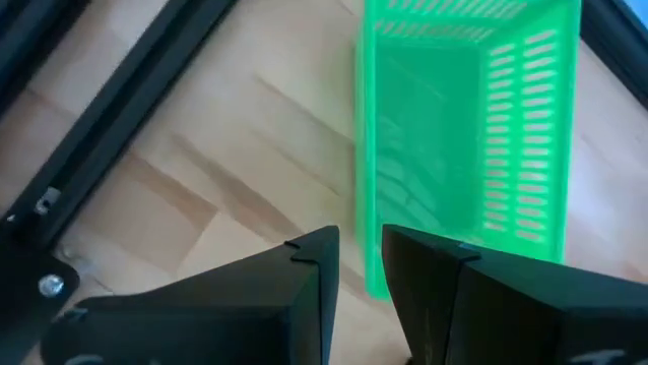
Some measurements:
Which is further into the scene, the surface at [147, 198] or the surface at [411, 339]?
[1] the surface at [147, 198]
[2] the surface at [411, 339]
[1]
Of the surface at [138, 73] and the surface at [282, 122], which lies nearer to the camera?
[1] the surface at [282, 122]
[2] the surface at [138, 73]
[2]
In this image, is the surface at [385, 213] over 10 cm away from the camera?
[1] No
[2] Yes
[2]
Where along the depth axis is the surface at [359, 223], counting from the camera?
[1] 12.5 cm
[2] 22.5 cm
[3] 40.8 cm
[2]
